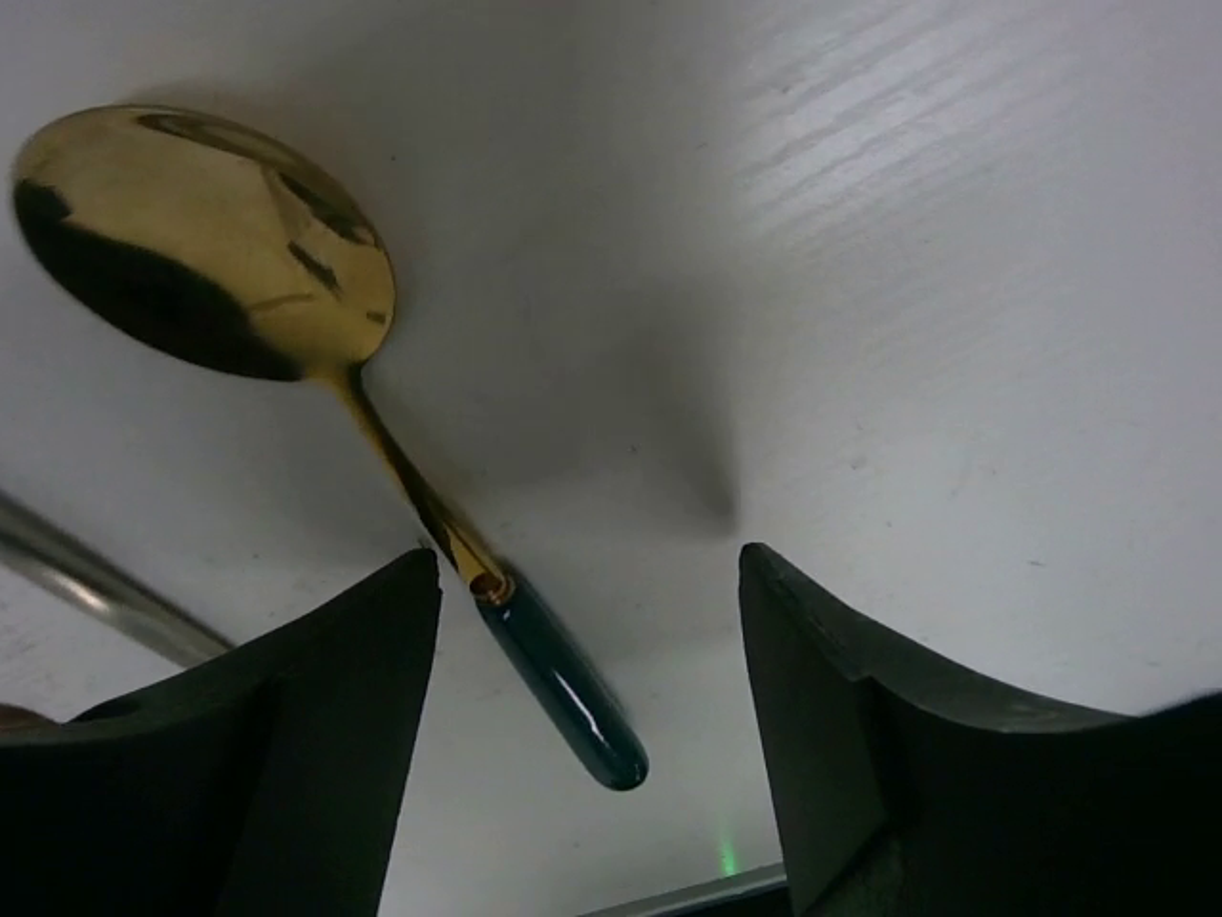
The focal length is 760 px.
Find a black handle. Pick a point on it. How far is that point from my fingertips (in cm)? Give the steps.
Where the fingertips would meet: at (587, 561), depth ≈ 14.9 cm
Black handle: at (554, 667), depth ≈ 17.0 cm
Forward = object depth − fingertip depth = 17.0 − 14.9 = 2.1 cm
Right of the fingertips ≈ -0.8 cm
Down from the fingertips ≈ 2.7 cm
Straight-line distance = √(forward² + right² + down²) = √(2.1² + (-0.8)² + 2.7²) = 3.5 cm
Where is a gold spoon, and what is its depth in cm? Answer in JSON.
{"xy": [184, 224], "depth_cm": 9.5}
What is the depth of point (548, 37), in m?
0.090
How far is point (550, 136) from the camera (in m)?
0.098
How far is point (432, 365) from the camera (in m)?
0.121
